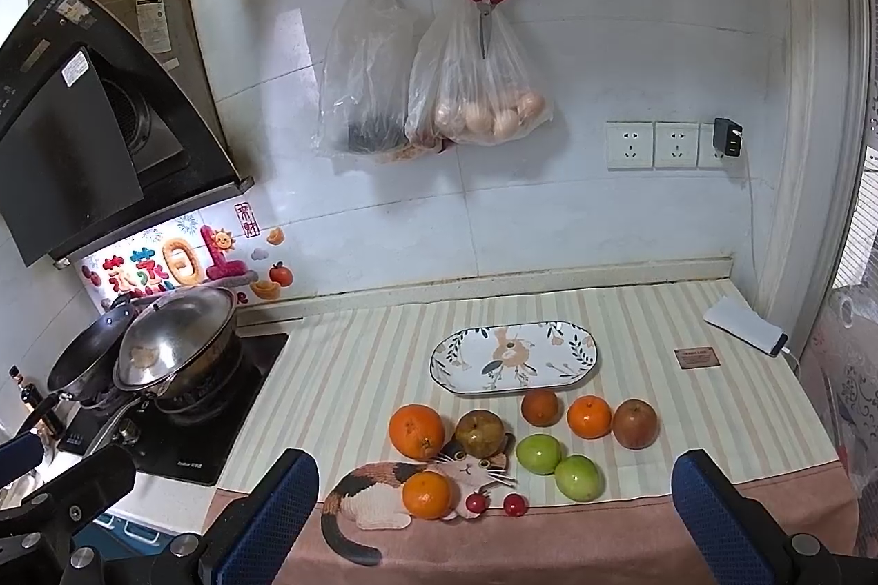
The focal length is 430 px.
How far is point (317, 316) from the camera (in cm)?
91.5
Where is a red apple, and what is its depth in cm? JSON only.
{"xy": [634, 425], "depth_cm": 53.1}
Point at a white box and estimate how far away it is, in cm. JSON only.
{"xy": [747, 326], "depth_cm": 69.0}
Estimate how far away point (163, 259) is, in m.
0.827
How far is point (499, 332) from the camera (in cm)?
75.5
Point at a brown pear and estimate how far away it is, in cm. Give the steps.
Pixel: (479, 433)
Opposite edges: (455, 425), (506, 442)
Apparent span = sqrt((506 - 455)**2 + (442 - 425)**2) = 54 px
Real span ~ 7.1 cm
Depth = focal length * real span / apparent span = 430 * 7.1 / 54 = 56.5 cm
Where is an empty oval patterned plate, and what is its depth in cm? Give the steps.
Pixel: (574, 370)
Opposite edges: (429, 366), (598, 352)
Apparent span = sqrt((598 - 429)**2 + (366 - 352)**2) = 170 px
Real span ~ 27.8 cm
Depth = focal length * real span / apparent span = 430 * 27.8 / 170 = 70.3 cm
